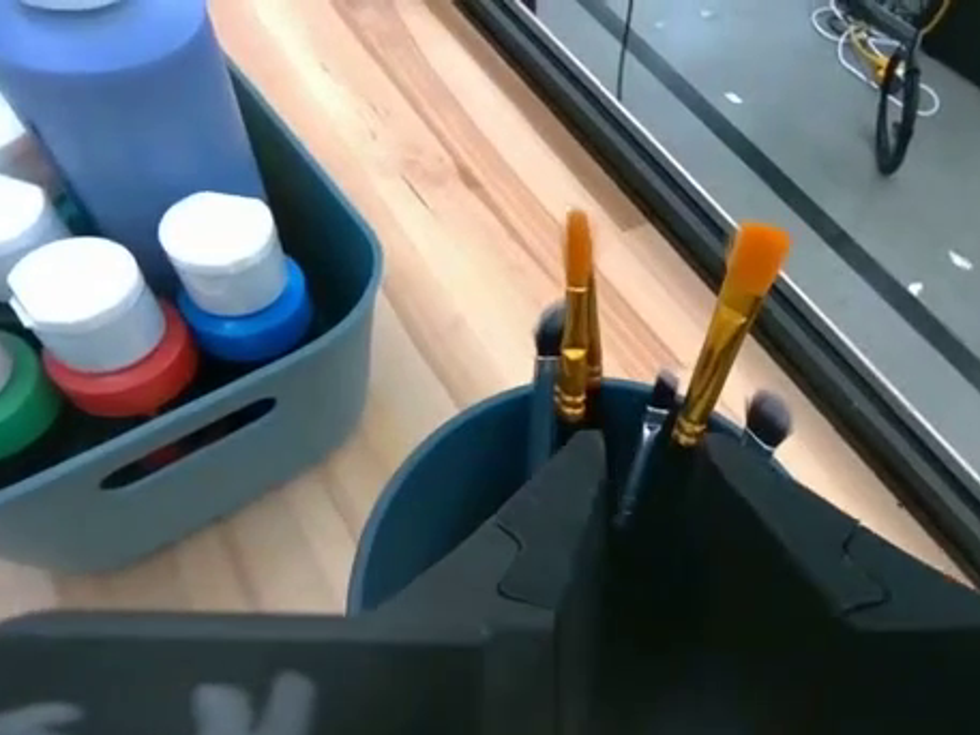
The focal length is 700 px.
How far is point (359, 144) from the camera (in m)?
0.348
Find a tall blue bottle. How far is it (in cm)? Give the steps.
Pixel: (97, 97)
Endpoints: (50, 156), (215, 41)
Size in the image = √((215 - 50)² + (156 - 41)²) = 201 px
Physical size ≈ 4.9 cm
Distance from the camera = focal length × physical size / size in the image = 700 × 4.9 / 201 = 17.1 cm
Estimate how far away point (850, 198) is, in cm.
170.9
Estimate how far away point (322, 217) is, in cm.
22.6
